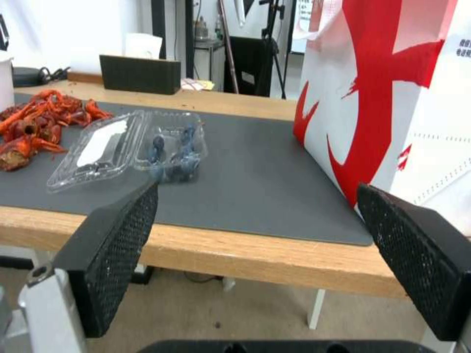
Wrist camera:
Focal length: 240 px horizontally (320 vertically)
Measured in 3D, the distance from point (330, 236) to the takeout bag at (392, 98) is 13 cm.
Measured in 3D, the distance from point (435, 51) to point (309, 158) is 25 cm.
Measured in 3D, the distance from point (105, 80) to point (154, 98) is 18 cm.
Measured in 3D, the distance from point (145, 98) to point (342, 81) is 58 cm.
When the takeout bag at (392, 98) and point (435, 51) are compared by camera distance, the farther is the takeout bag at (392, 98).
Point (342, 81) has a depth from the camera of 32 cm.
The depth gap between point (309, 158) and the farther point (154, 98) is 26 cm.
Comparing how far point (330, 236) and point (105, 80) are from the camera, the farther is point (105, 80).
